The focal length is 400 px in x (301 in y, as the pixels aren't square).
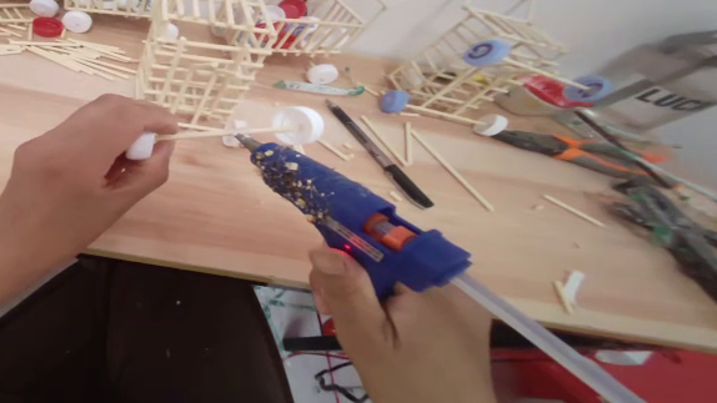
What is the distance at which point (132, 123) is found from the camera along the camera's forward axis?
150 mm

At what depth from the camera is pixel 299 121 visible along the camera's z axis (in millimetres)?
263

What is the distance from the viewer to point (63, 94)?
27.5 cm

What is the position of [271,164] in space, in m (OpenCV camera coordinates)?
(-0.037, -0.021, 0.207)

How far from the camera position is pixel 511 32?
17.71 inches

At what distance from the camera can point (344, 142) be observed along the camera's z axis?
437mm

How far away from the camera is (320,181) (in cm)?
19.8

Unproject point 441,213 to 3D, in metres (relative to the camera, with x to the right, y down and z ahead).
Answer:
(0.064, 0.010, 0.441)

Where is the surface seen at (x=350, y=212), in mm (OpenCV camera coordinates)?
(-3, 7, 196)

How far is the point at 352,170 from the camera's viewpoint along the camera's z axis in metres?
0.416

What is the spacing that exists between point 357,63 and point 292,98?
15.4cm

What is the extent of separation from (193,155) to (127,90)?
0.111 m

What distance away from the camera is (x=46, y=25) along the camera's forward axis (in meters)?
0.292

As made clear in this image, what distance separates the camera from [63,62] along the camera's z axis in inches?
11.33
